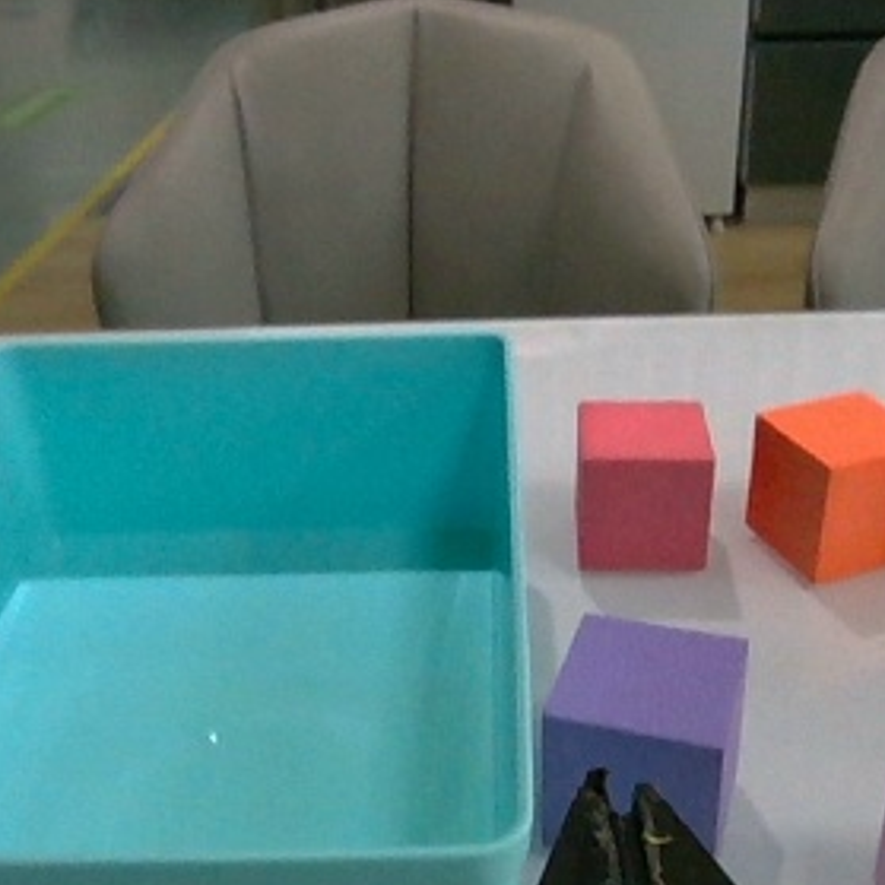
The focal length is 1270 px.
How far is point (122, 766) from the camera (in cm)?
47.3
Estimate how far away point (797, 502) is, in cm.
56.3
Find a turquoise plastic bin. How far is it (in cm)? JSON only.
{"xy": [112, 762], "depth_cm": 47.5}
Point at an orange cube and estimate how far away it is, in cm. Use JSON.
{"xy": [839, 502], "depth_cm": 54.6}
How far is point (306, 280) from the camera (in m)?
1.052
